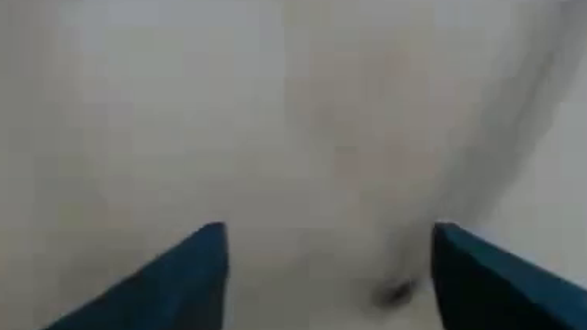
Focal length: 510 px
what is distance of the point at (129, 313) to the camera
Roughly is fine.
6 cm.
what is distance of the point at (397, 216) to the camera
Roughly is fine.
12 cm.
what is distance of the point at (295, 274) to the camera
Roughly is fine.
12 cm.
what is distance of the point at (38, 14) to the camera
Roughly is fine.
12 cm.
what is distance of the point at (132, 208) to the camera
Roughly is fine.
12 cm.
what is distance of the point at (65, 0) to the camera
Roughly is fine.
12 cm.
